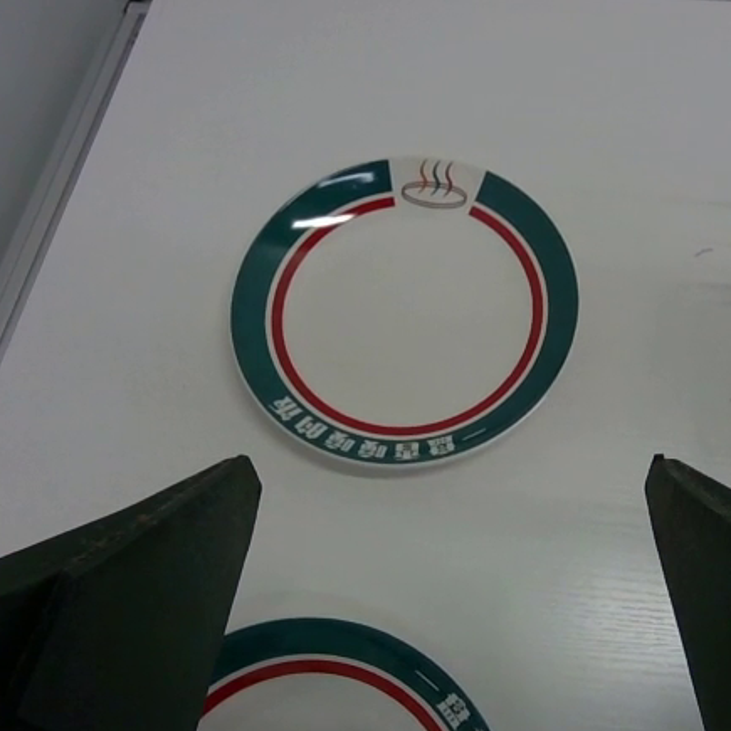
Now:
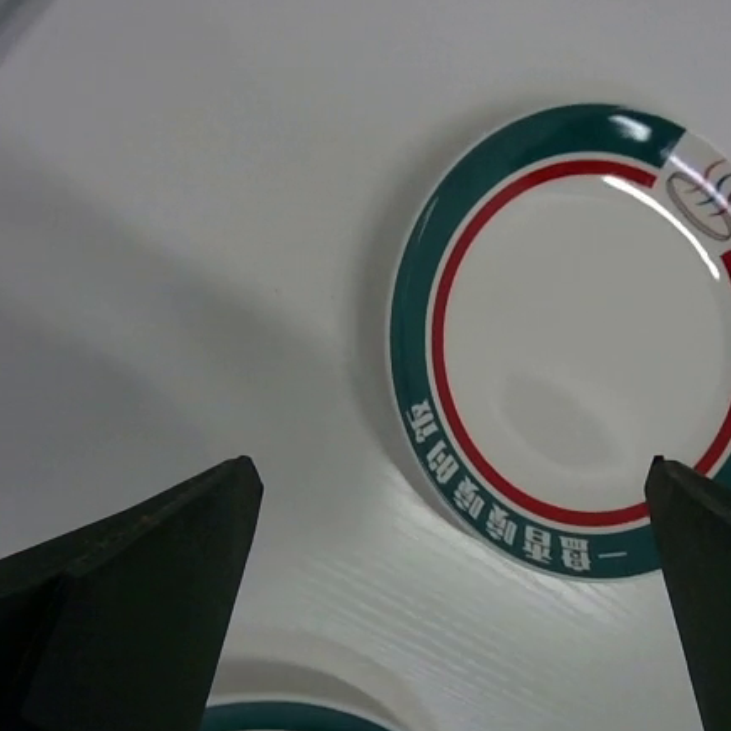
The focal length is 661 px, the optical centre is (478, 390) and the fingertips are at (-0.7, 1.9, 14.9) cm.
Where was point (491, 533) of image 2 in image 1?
[363, 456]
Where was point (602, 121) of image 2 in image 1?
[330, 187]
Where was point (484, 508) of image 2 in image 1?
[355, 444]
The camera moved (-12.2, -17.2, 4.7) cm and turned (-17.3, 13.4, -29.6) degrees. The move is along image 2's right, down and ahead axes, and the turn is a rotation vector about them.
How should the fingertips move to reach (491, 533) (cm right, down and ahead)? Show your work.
In image 1: (363, 456)
Lens distortion: small
With the camera's turn undone = (363, 456) rotated by (17.3, -13.4, 29.6) degrees = (228, 144)
Parallax in y = 144 - 533 = -389 px
Pixels from centre = 144 - 390 = -246 px
Depth = (focal length * move down - pixels from centre * move ahead) / parallax = (661 * (-17.2) - (-246) * 4.7) / (-389) = (-11369.2 - (-1156.2)) / (-389) = -10213 / (-389) = 26.3 cm
Right of the camera = (x - centre x) * depth / focal length = (491 - 478) * 26.3 / 661 = 0.5 cm
Down from the camera = (y - centre y) * depth / focal length = (533 - 390) * 26.3 / 661 = 5.7 cm
Offset = (right, down, depth) - fingertips = (0.5, 5.7, 26.3) - (-0.7, 1.9, 14.9) = (1.2, 3.8, 11.4) cm
Would closing now pinch that exact spot? no
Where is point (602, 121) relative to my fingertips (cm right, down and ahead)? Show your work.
In image 1: (330, 187)
Lens distortion: small
With the camera's turn undone = (330, 187) rotated by (17.3, -13.4, 29.6) degrees = (334, -187)
Parallax in y = -187 - 121 = -308 px
Pixels from centre = -187 - 390 = -577 px
Depth = (focal length * move down - pixels from centre * move ahead) / parallax = (661 * (-17.2) - (-577) * 4.7) / (-308) = (-11369.2 - (-2711.9)) / (-308) = -8657.3 / (-308) = 28.1 cm
Right of the camera = (x - centre x) * depth / focal length = (602 - 478) * 28.1 / 661 = 5.3 cm
Down from the camera = (y - centre y) * depth / focal length = (121 - 390) * 28.1 / 661 = -11.4 cm
Offset = (right, down, depth) - fingertips = (5.3, -11.4, 28.1) - (-0.7, 1.9, 14.9) = (6.0, -13.3, 13.2) cm
Would closing now pinch that exact spot? no
